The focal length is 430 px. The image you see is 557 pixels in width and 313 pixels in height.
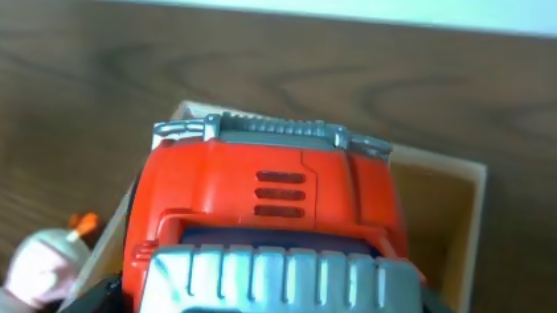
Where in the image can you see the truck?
(263,248)

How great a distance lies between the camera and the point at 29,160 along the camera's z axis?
413 millimetres

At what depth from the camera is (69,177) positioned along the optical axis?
395mm

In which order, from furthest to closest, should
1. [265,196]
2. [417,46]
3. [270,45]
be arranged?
[270,45] > [417,46] > [265,196]

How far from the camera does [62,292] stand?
296mm

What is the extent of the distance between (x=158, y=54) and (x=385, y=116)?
0.845 ft

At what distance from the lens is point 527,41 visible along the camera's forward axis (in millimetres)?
404

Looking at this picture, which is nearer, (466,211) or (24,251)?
(466,211)

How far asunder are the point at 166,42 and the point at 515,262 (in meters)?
0.397

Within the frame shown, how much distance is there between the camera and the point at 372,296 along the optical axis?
0.062 metres

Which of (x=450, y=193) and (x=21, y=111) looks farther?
(x=21, y=111)

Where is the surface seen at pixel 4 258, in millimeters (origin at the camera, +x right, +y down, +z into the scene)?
(-235, 88, 356)

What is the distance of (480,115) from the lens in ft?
1.210

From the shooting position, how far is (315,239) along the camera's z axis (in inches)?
2.73

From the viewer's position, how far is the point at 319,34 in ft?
1.478

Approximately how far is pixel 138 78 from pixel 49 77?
115mm

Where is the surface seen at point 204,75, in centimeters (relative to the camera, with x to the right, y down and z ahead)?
(-7.7, -8.4, 44.3)

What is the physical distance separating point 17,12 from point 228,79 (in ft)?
1.150
